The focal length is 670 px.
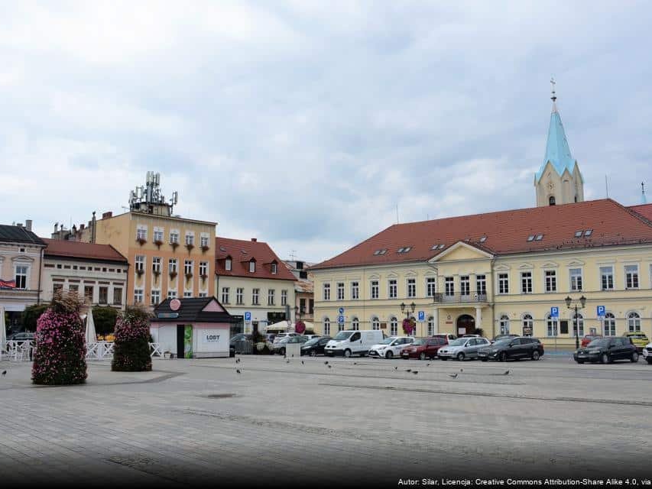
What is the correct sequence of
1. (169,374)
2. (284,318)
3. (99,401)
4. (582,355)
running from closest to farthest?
(99,401) → (169,374) → (582,355) → (284,318)

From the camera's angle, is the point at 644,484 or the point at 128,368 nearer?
the point at 644,484

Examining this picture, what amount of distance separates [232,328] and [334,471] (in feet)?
210

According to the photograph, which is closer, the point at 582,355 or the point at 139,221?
the point at 582,355

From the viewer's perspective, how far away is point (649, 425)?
1151 cm

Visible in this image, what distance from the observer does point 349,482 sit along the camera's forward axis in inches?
280

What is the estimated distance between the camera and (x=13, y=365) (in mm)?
29055

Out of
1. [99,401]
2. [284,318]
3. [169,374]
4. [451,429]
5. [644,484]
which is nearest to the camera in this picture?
[644,484]

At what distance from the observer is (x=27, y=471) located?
7.59m

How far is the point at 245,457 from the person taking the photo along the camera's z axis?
27.9ft

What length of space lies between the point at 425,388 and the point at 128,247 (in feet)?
166

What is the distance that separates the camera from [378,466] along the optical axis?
7.98 metres

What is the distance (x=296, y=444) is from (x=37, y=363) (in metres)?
12.5

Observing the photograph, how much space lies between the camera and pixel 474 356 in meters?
38.5

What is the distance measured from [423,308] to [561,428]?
51.5 meters

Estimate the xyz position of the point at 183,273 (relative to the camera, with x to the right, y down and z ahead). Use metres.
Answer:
(-14.65, 3.02, 68.67)

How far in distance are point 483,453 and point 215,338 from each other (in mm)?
30390

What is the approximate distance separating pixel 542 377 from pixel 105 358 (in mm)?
21715

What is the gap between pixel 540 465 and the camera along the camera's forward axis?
808 centimetres

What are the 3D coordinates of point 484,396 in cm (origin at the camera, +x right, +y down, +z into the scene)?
(390, 374, 1649)

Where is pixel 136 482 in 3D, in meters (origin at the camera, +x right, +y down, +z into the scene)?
(-2.04, 2.57, 7.23)

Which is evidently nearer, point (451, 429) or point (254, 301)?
point (451, 429)

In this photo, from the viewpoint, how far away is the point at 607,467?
795 centimetres
